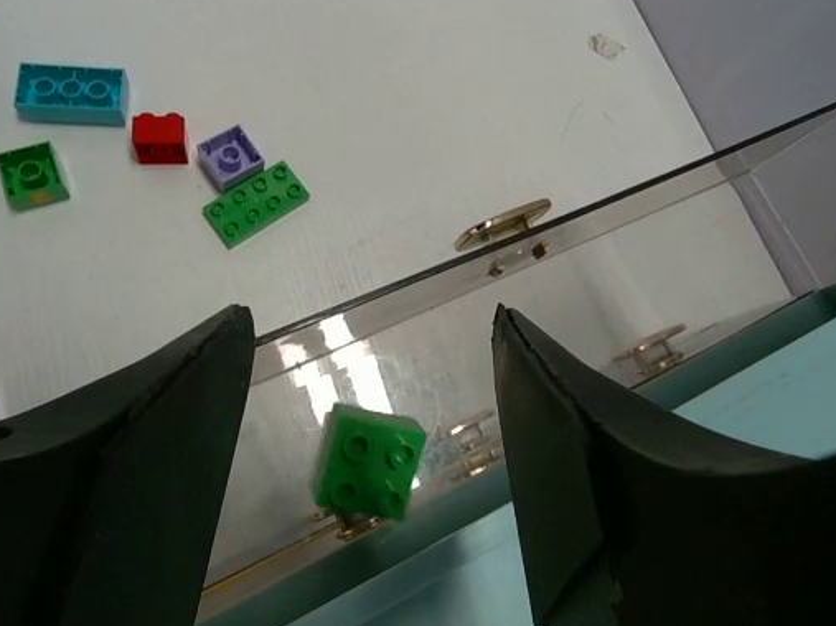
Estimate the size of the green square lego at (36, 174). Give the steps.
Real size: about 3.4 cm
Endpoints: (2, 184), (59, 169)
Size in the image = sqrt((59 - 2)^2 + (184 - 169)^2) = 59 px
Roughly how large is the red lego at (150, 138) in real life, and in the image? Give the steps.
Real size: about 3.2 cm
Endpoints: (132, 138), (185, 138)
Size in the image = 185 - 132 = 53 px
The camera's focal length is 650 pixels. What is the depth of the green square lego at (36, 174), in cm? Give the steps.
Distance = focal length * real size / size in the image = 650 * 3.4 / 59 = 37.5 cm
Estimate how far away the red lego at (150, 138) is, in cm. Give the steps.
Distance = focal length * real size / size in the image = 650 * 3.2 / 53 = 39.2 cm
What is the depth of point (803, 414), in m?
0.205
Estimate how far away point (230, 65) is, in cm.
46.6
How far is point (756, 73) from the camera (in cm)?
48.3
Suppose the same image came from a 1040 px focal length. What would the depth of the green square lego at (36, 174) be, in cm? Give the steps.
Distance = focal length * real size / size in the image = 1040 * 3.4 / 59 = 59.9 cm
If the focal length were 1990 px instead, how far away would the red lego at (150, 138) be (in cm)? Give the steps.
Distance = focal length * real size / size in the image = 1990 * 3.2 / 53 = 120.2 cm
